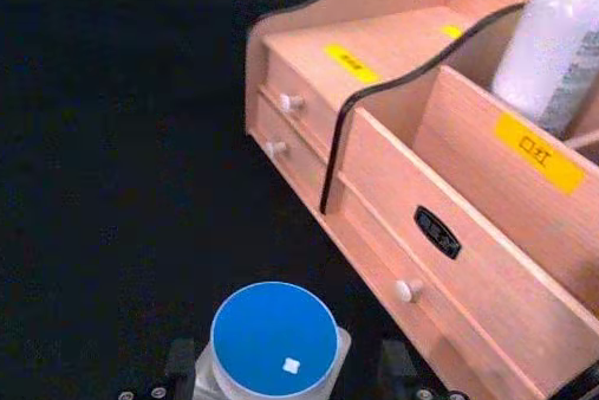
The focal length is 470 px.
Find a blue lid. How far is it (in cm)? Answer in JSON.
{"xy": [273, 330], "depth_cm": 19.6}
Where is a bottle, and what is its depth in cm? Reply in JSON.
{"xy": [578, 14], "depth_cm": 20.2}
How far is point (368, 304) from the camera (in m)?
0.276
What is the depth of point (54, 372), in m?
0.236
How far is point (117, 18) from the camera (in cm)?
52.0
